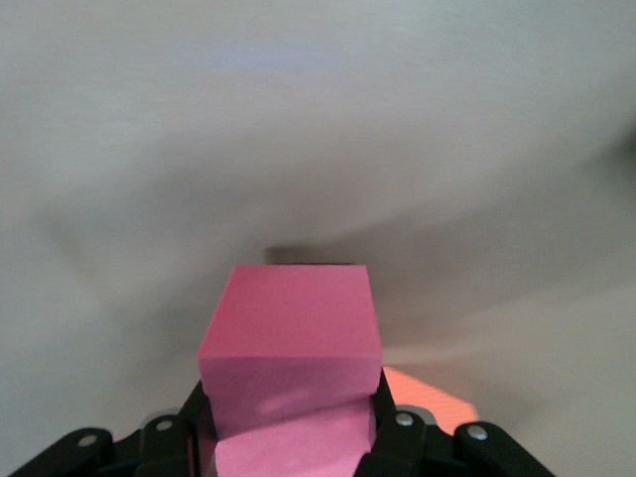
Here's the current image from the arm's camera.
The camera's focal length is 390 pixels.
Q1. Compare the depth of point (610, 435) and point (200, 135). Which is farther?
A1. Point (610, 435)

Q2. Please report the distance between the lens and point (169, 107).
A2. Around 16.5 cm

Q3. is the camera less than 9 cm away from point (419, 278)
A3. No

Q4. Please report the distance between the lens and point (618, 134).
A4. Around 15.8 cm

Q5. Give me the depth of point (263, 334).
A5. Around 13.4 cm

Q6. is the camera less than 10 cm away from point (25, 453)
A6. No

